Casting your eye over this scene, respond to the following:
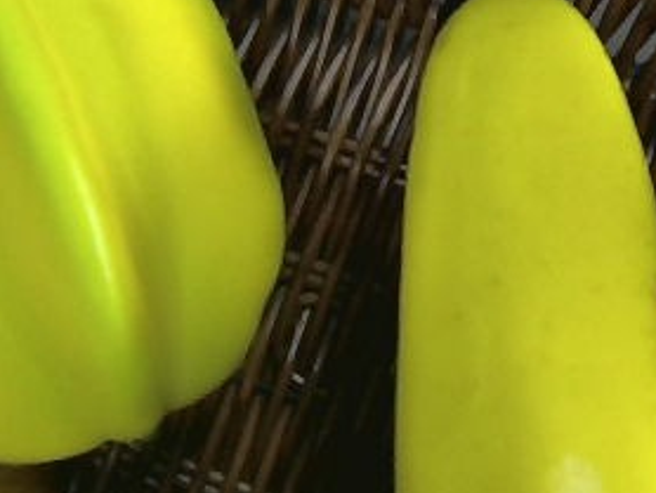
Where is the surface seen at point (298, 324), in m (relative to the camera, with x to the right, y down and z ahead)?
(-0.005, 0.015, 0.214)

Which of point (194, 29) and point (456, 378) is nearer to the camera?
point (456, 378)

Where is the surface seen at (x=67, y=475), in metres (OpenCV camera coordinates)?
(-0.049, 0.043, 0.218)

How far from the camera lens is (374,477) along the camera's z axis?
212mm

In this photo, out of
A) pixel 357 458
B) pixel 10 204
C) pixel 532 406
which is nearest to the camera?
pixel 532 406

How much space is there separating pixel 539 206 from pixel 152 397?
0.066 meters

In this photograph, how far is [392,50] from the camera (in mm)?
207

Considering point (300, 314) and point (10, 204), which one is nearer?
point (10, 204)

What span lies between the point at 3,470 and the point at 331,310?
63 mm

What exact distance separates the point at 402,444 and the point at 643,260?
0.039 m

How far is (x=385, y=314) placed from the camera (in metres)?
0.212

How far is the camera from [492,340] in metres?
0.132

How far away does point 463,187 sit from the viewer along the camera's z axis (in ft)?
0.474

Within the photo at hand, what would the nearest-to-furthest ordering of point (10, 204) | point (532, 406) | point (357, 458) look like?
1. point (532, 406)
2. point (10, 204)
3. point (357, 458)

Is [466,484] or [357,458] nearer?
[466,484]

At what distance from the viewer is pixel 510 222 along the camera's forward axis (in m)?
0.138

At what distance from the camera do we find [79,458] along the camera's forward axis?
220mm

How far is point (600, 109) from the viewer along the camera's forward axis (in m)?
0.151

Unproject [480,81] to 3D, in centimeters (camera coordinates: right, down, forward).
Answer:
(2.2, -2.4, 15.3)

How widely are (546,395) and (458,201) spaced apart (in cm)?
3.0

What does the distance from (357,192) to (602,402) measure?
0.093 m

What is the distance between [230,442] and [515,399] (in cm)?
9.8

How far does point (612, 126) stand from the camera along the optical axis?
0.150 metres
